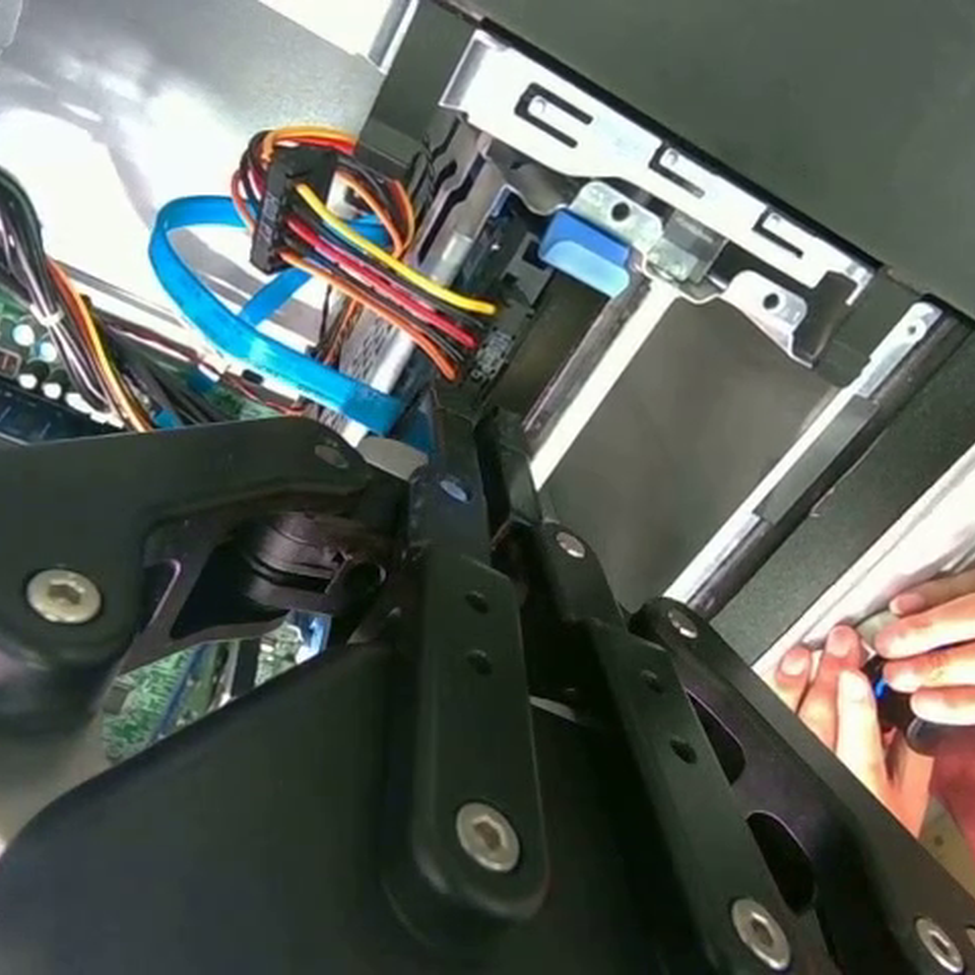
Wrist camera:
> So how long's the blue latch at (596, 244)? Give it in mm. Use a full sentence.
The longest measurement of the blue latch at (596, 244) is around 17 millimetres.
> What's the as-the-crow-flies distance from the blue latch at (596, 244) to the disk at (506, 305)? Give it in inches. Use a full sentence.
Measured point to point, the blue latch at (596, 244) and the disk at (506, 305) are 0.8 inches apart.
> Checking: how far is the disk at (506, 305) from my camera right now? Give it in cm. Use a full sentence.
From the viewpoint of this photo, the disk at (506, 305) is 15.2 centimetres away.
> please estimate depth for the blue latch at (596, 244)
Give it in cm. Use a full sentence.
The distance from the camera to the blue latch at (596, 244) is 14.5 centimetres.
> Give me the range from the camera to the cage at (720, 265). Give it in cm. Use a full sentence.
The cage at (720, 265) sits 15.3 centimetres from the camera.
